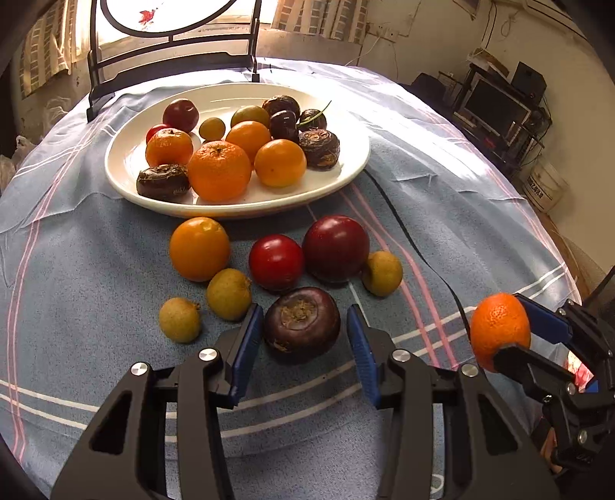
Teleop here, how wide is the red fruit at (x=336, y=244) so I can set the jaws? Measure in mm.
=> 37 millimetres
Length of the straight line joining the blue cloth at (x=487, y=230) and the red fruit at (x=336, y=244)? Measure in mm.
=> 203 millimetres
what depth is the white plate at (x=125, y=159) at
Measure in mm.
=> 158 millimetres
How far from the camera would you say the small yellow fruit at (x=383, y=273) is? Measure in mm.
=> 130 millimetres
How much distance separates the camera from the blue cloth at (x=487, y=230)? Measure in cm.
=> 20.3 centimetres
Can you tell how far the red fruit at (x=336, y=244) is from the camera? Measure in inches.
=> 4.9 inches
